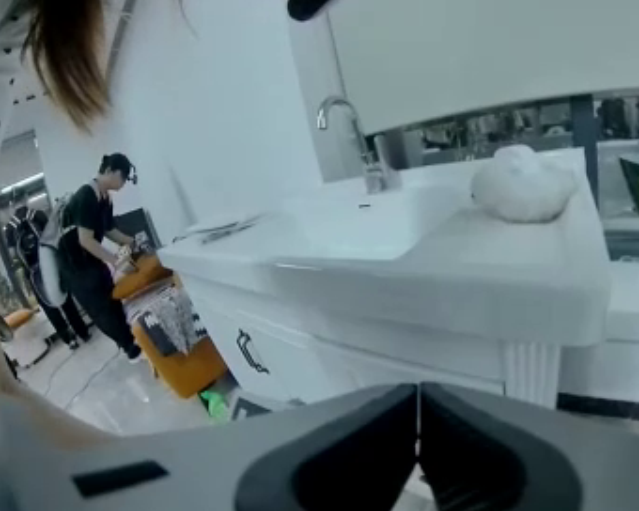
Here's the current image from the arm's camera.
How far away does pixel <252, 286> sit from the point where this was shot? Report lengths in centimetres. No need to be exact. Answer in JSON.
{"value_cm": 41}
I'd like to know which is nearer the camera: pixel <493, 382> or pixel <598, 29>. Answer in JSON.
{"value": "pixel <493, 382>"}
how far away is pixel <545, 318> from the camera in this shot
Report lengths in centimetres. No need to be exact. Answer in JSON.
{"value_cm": 14}
